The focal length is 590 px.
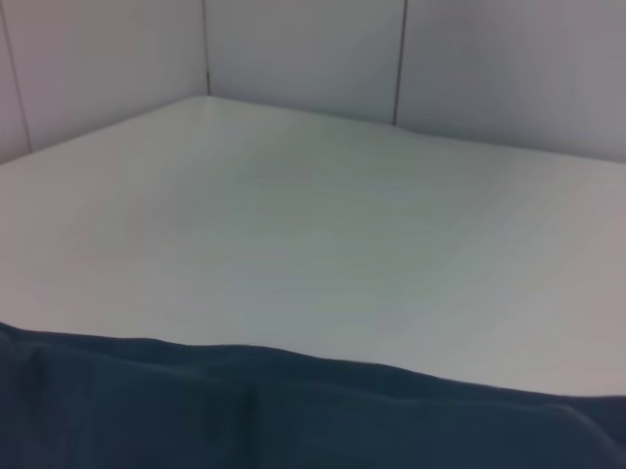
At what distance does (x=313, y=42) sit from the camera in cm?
99.2

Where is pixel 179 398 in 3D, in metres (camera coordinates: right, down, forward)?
(-0.092, 0.107, 0.391)

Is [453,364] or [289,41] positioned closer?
[453,364]

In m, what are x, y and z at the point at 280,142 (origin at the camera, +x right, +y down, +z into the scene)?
(-0.059, -0.141, 0.890)

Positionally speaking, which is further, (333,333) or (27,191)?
(27,191)

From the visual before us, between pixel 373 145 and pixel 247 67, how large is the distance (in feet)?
1.10

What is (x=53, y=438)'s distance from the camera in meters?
0.36

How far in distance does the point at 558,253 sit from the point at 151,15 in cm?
74.4

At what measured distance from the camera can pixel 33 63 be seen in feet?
2.67

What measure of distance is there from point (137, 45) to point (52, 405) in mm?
730

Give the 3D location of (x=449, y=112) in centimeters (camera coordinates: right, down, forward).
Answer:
(20.0, -18.9, 91.5)

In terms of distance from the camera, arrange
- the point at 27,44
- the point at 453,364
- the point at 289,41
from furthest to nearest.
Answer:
the point at 289,41 → the point at 27,44 → the point at 453,364

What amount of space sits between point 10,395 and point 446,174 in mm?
566

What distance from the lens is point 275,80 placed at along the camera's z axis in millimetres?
1061

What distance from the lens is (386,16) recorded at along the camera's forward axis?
2.978 ft

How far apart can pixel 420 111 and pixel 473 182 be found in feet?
0.74

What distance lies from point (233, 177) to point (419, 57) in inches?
14.11

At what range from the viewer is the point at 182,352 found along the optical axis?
0.44 meters

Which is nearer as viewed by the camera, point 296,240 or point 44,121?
point 296,240

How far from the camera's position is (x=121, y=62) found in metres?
0.95

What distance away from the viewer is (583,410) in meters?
0.39

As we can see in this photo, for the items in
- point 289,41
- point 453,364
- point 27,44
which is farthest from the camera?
point 289,41

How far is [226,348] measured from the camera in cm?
44.3
